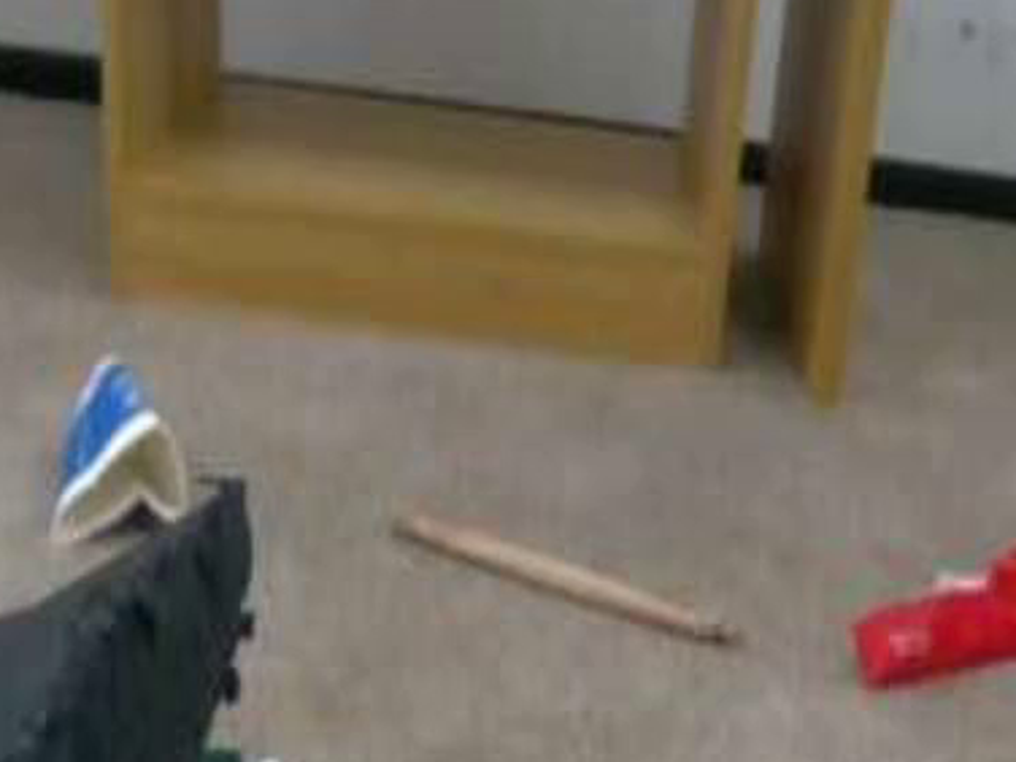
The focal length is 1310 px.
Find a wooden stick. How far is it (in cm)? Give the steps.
Pixel: (463, 541)
Opposite edges: (399, 521), (735, 639)
Span in pixels = √((735 - 399)² + (639 - 521)²) = 356 px
Physical span ≈ 25.4 cm
Distance from the camera = focal length × physical span / span in pixels = 1310 × 25.4 / 356 = 93.5 cm
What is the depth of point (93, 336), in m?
1.161
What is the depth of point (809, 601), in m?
0.958
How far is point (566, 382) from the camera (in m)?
1.209
